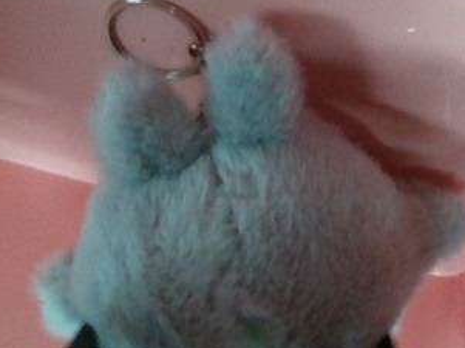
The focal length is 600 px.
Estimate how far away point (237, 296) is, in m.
0.114
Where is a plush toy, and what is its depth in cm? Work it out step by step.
Location: (249, 255)
Endpoints: (98, 186), (379, 340)
Size in pixels = sqrt((379 - 98)^2 + (340 - 186)^2) = 320 px
Physical size ≈ 6.7 cm
Depth = focal length * physical size / size in pixels = 600 * 6.7 / 320 = 12.6 cm
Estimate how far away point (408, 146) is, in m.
0.158
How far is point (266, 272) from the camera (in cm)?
11.5
